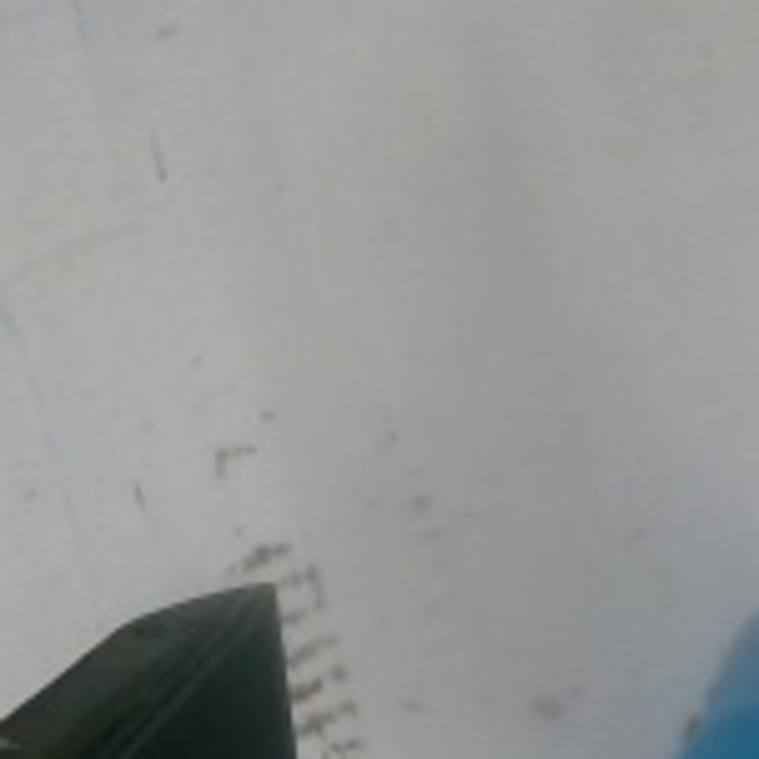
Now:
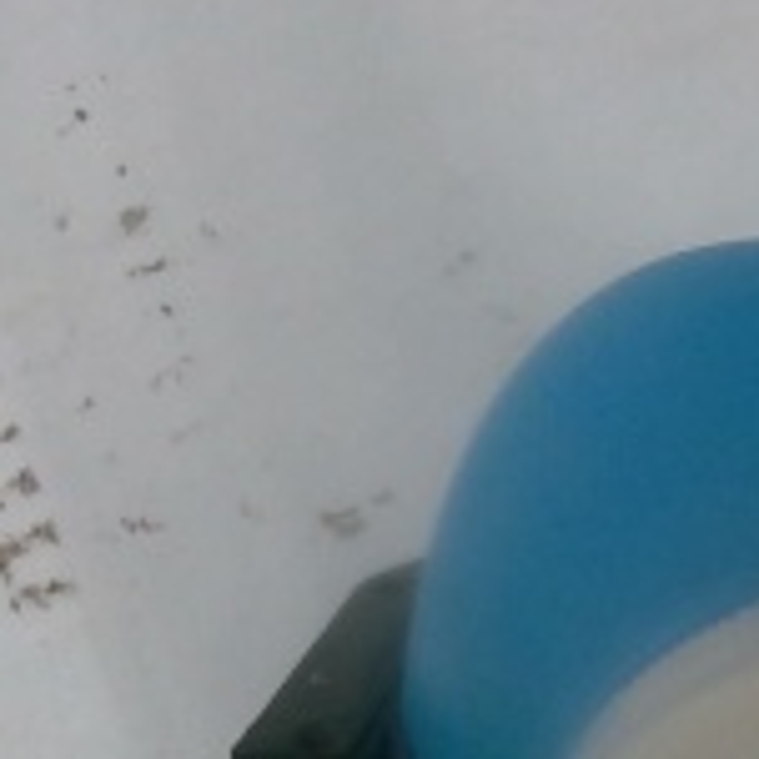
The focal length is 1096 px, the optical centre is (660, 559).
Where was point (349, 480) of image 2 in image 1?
[553, 680]
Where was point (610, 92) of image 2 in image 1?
[739, 427]
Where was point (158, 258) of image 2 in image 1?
[435, 532]
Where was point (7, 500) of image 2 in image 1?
[325, 684]
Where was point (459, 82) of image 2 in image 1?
[638, 420]
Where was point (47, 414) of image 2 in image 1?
[357, 629]
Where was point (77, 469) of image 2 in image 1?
[373, 667]
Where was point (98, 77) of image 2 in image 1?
[404, 413]
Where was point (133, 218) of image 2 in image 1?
[421, 504]
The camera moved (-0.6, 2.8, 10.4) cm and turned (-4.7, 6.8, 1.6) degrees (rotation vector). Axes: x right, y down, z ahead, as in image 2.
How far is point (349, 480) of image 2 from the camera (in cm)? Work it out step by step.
Same point in image 1: (553, 680)
Lens distortion: small
With the camera's turn undone = (553, 680) rotated by (4.7, -6.8, -1.6) degrees = (423, 596)
Shift in y = 596 - 480 = 116 px
Pixels from centre = 596 - 559 = 37 px
Depth = (focal length · move down - pixels from centre · move ahead) / shift = (1096 · 2.8 - 37 · 10.4) / 116 = (3068.8 - 384.8) / 116 = 2684 / 116 = 23.1 cm
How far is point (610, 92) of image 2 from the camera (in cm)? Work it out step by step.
Same point in image 1: (739, 427)
Lens distortion: small
With the camera's turn undone = (739, 427) rotated by (4.7, -6.8, -1.6) degrees = (604, 334)
Shift in y = 334 - 92 = 242 px
Pixels from centre = 334 - 559 = -225 px
Depth = (focal length · move down - pixels from centre · move ahead) / shift = (1096 · 2.8 - (-225) · 10.4) / 242 = (3068.8 - (-2340)) / 242 = 5408.8 / 242 = 22.4 cm
